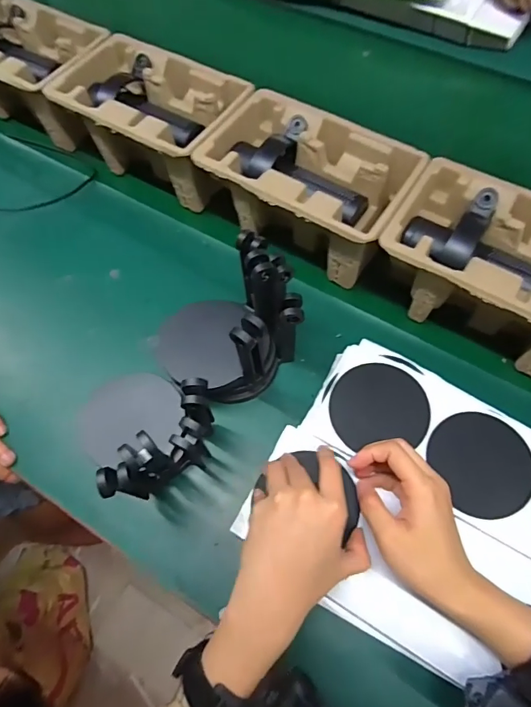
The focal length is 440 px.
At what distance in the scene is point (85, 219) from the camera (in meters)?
0.590

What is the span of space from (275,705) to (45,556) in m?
0.947

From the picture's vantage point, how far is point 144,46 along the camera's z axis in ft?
1.867

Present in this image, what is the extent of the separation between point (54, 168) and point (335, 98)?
632mm

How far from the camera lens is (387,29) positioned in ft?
2.518

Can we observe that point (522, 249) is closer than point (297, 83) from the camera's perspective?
Yes

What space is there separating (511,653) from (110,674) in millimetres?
992

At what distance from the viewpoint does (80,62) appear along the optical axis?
0.564 m

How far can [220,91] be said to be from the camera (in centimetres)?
54.7

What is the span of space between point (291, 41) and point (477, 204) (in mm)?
674

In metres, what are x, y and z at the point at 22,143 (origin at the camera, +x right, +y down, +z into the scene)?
(-0.356, -0.308, 0.648)

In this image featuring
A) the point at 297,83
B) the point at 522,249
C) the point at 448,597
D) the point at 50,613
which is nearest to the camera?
the point at 448,597

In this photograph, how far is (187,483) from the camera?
44.5cm

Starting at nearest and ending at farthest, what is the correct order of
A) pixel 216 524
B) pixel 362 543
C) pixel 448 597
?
1. pixel 448 597
2. pixel 362 543
3. pixel 216 524

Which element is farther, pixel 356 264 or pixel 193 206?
pixel 193 206

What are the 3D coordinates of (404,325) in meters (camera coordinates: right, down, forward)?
(0.160, -0.032, 0.509)

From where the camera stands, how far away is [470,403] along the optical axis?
431 millimetres

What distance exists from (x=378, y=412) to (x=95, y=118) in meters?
0.464

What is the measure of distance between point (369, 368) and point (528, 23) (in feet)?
2.276

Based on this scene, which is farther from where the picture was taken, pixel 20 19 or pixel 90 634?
pixel 90 634

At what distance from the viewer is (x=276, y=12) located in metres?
0.867

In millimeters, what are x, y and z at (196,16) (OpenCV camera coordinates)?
(-158, -770, 1009)

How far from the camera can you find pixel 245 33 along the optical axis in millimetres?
958
